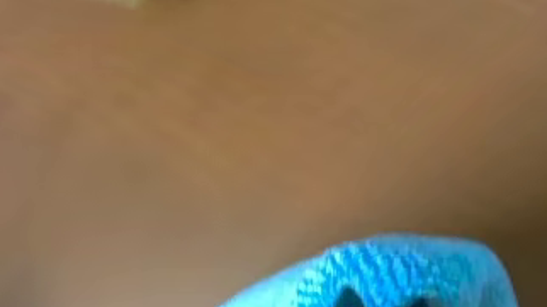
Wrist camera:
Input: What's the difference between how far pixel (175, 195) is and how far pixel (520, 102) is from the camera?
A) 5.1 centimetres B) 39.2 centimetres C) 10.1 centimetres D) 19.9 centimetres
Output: A
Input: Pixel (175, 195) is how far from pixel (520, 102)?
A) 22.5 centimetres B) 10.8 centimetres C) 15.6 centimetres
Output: A
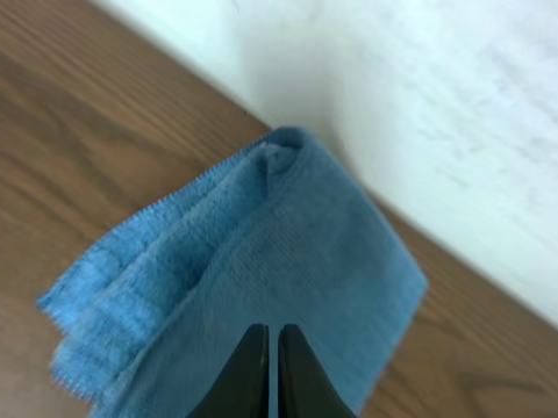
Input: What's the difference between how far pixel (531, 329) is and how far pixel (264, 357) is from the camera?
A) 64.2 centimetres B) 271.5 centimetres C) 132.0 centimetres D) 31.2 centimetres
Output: D
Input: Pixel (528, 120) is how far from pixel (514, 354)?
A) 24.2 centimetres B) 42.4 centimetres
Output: A
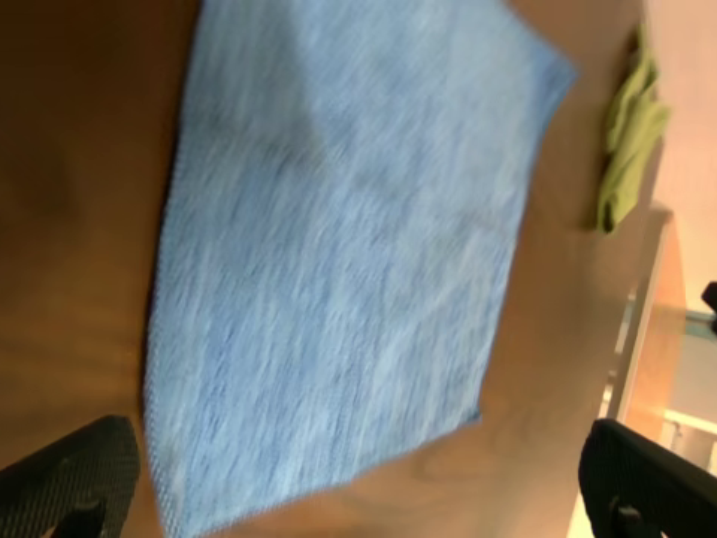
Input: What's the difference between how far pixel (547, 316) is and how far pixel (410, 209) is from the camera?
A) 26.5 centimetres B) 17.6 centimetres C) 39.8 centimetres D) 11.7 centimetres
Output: A
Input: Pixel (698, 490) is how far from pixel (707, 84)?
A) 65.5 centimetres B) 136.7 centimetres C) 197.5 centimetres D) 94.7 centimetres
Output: D
